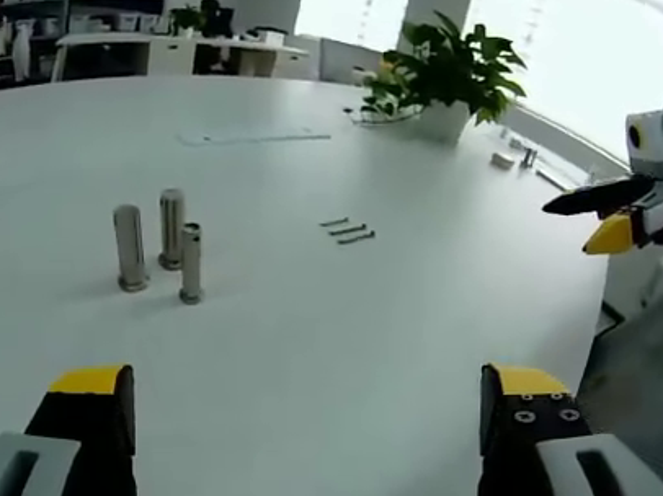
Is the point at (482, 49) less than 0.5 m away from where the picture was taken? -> no
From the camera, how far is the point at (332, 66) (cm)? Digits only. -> 162.6
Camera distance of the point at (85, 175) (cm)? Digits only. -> 33.6
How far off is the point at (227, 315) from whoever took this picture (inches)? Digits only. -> 9.5
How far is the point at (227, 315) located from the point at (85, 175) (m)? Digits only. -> 0.276
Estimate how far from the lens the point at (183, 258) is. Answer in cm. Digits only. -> 22.1
